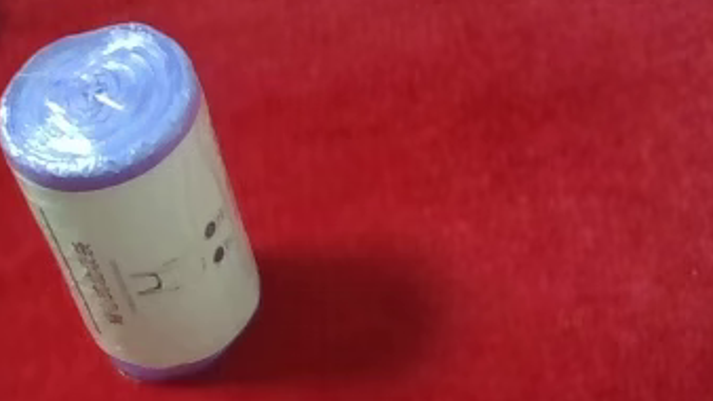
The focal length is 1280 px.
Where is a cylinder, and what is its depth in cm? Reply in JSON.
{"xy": [131, 199], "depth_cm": 38.4}
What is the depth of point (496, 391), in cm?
43.9
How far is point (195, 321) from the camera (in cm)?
43.6
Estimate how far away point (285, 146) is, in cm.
52.7
